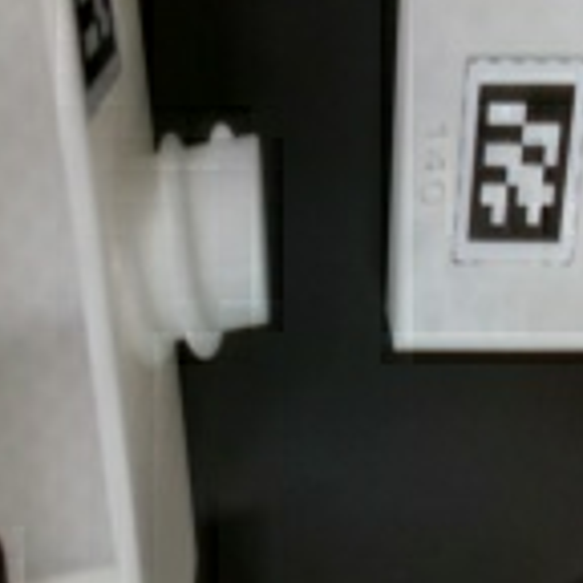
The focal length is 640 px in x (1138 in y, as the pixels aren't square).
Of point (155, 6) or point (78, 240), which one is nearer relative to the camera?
point (78, 240)

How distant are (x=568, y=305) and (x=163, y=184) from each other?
8.9cm

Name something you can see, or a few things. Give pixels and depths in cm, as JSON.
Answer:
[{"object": "square code tag", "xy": [524, 155], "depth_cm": 13.4}, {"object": "round knob", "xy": [204, 236], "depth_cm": 11.0}]

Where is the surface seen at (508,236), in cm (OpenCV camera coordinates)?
(4.7, -0.7, 13.8)

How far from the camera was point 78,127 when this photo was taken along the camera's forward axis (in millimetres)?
97

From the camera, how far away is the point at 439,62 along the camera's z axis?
0.13 metres

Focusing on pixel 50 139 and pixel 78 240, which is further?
pixel 50 139

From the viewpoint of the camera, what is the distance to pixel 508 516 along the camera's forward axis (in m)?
0.17

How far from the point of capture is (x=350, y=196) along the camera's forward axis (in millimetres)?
148

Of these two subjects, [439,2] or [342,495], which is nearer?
[439,2]

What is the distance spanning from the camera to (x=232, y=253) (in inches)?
4.34

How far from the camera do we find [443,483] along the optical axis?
0.17m

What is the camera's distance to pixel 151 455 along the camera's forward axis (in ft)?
0.42

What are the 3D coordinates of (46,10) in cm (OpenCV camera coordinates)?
(-3.6, -2.3, 9.3)

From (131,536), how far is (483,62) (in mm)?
86

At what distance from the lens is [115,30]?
0.390 ft

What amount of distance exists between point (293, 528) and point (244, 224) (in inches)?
2.80

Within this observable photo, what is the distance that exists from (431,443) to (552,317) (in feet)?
0.12
